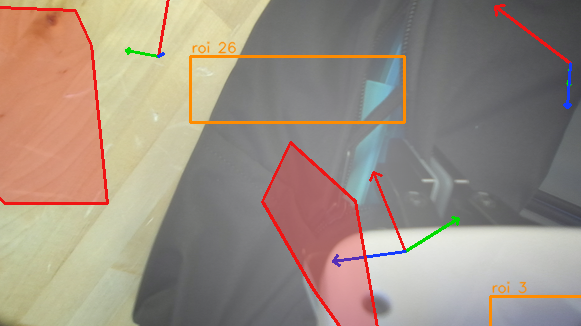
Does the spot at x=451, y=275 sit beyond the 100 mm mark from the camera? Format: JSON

{"value": false}

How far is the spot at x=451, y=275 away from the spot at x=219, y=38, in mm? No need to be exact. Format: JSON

{"value_mm": 192}

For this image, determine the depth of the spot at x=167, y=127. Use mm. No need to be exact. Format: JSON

{"value_mm": 214}

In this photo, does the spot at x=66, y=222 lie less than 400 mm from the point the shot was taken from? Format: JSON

{"value": true}

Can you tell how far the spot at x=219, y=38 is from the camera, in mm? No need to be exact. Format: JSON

{"value_mm": 211}

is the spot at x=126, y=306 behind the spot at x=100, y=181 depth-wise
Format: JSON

{"value": true}

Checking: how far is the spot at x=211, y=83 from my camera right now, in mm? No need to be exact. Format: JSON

{"value_mm": 219}

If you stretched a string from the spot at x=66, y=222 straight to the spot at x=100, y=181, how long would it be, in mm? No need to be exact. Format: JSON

{"value_mm": 33}

